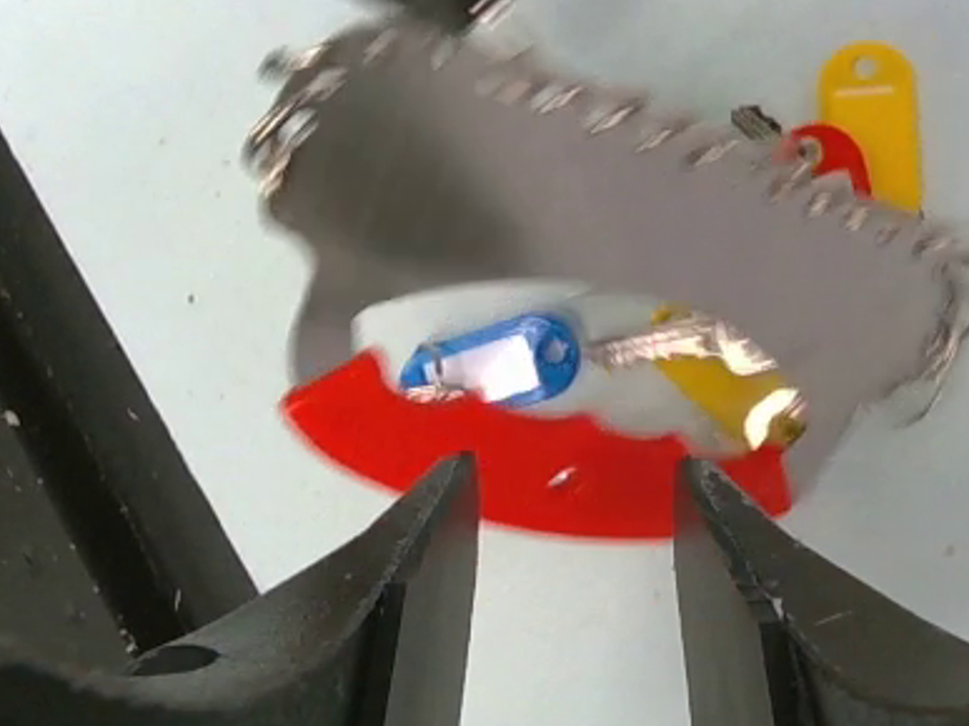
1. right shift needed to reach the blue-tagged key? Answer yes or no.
No.
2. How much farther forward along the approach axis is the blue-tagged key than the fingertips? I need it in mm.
Approx. 75 mm.
